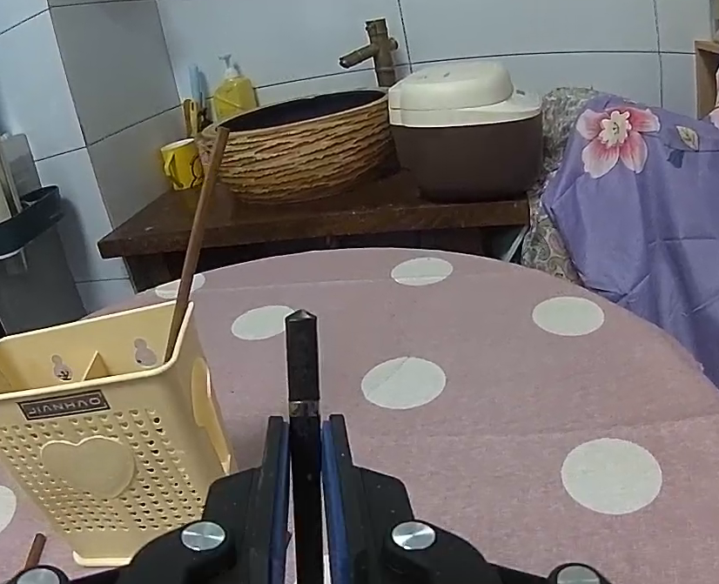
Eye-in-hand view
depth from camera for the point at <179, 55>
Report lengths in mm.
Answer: 1209
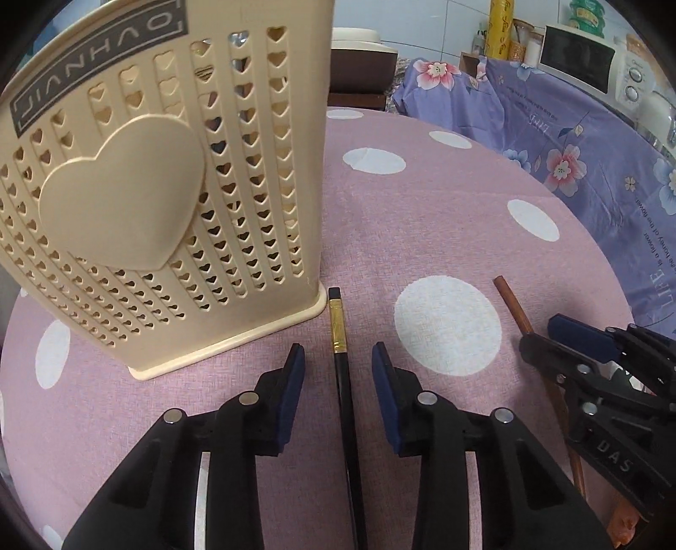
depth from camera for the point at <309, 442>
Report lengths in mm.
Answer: 104
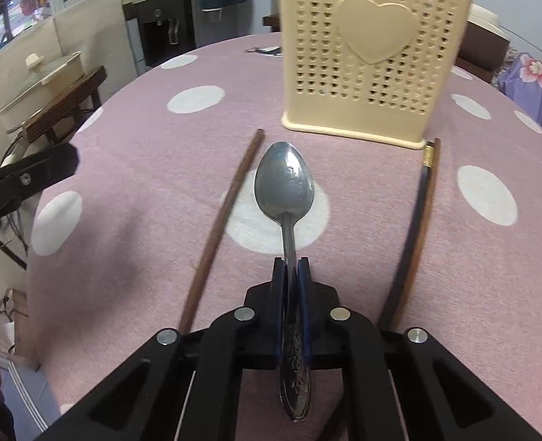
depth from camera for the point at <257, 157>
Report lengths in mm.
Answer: 190
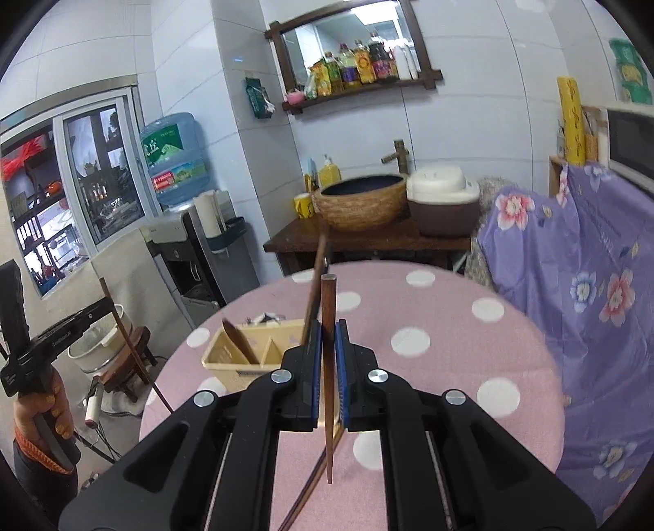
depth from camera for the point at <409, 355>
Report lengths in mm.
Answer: 392
